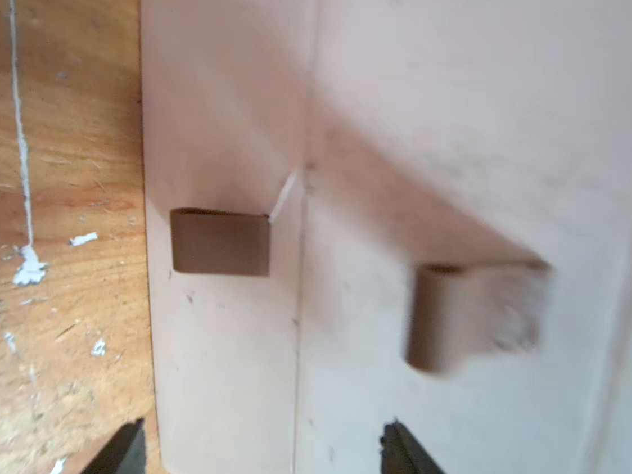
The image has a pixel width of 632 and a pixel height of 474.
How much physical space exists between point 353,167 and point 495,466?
0.08 metres

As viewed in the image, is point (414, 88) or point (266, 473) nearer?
point (414, 88)

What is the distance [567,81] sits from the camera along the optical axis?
7.9cm

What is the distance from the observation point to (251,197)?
123 millimetres

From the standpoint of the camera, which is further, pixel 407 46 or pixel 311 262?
pixel 311 262

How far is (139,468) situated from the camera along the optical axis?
0.319 ft

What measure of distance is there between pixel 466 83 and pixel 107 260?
0.424 ft

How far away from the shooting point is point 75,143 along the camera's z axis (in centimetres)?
11.7

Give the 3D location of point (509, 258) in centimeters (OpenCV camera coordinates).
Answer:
(4.1, 0.4, 9.1)

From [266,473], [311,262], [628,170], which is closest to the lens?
[628,170]

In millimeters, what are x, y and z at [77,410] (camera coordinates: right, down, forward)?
(-92, 63, 134)

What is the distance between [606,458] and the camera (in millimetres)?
92

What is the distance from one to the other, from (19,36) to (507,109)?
130 mm

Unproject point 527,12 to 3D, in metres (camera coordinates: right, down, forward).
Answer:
(0.040, -0.041, 0.079)

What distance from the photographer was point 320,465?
5.15 inches

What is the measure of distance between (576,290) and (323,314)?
0.200ft

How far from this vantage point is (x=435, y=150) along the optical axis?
92 millimetres

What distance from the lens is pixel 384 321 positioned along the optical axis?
0.11 m

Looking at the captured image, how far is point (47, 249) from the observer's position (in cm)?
11.4

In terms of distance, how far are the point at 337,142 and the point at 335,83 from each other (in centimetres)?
1.4

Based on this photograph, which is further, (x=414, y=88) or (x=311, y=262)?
(x=311, y=262)

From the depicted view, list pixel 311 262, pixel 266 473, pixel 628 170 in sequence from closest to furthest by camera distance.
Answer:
pixel 628 170 → pixel 311 262 → pixel 266 473
